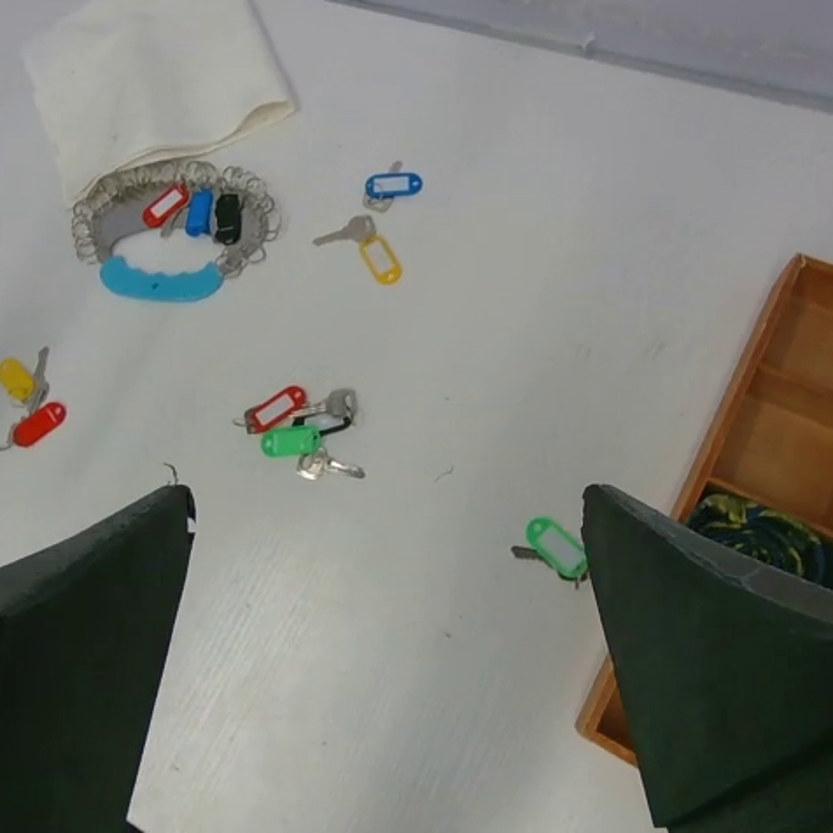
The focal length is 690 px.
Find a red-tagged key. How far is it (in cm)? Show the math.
Location: (175, 198)
Edges: (146, 223), (185, 189)
Apparent size = √((185 - 146)² + (223 - 189)²) = 52 px
True size ≈ 4.8 cm
Depth = focal length · true size / apparent size = 690 · 4.8 / 52 = 63.7 cm
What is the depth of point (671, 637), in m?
0.104
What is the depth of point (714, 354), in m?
0.493
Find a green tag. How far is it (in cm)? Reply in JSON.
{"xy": [293, 440], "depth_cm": 52.2}
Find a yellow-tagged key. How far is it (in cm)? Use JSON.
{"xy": [382, 261], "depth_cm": 56.5}
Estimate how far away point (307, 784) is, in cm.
44.8
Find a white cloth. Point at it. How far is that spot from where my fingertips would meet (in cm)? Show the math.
Where the fingertips would meet: pixel (386, 498), depth ≈ 14.9 cm
White cloth: pixel (140, 81), depth ≈ 65.5 cm
Forward = object depth - fingertip depth = 65.5 - 14.9 = 50.6 cm
Right of the fingertips ≈ -24.4 cm
Down from the fingertips ≈ -34.5 cm
Distance = √(forward² + right² + down²) = √(50.6² + (-24.4)² + (-34.5)²) = 65.9 cm
